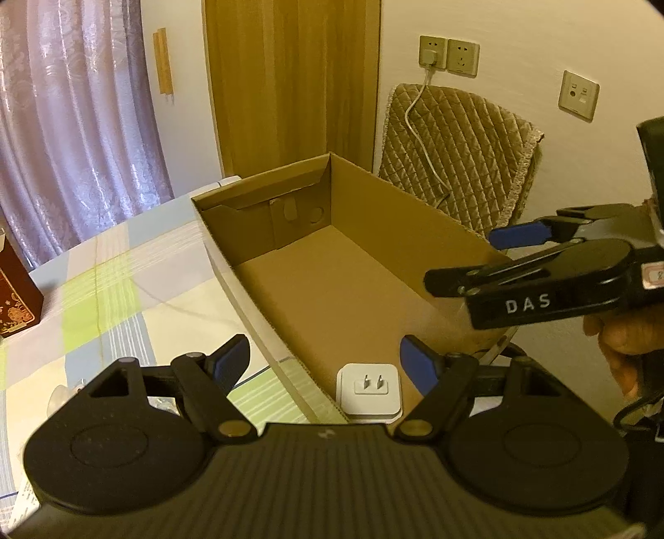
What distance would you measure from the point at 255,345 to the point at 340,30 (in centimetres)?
74.8

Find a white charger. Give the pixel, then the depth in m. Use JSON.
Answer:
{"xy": [371, 389], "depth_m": 0.295}

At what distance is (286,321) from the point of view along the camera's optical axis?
0.37 metres

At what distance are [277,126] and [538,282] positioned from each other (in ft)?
2.26

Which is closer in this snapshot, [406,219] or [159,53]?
[406,219]

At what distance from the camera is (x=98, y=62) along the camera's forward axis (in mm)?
786

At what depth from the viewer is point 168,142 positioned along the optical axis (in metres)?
1.02

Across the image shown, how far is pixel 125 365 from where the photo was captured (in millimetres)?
80

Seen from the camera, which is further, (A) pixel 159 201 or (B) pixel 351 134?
(A) pixel 159 201

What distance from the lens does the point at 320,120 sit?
74.9cm

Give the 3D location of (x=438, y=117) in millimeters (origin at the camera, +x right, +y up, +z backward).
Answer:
(268, 358, -656)

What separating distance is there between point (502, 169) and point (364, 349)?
19.86 inches

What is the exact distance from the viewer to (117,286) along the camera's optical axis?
1.338 feet

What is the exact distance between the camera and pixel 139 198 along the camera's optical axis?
1.26 metres

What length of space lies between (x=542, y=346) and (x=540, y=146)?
22.08 inches

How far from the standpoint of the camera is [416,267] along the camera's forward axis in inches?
14.88

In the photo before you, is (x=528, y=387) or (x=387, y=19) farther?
(x=387, y=19)

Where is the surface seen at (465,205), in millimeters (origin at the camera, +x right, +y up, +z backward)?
(329, 142, -683)
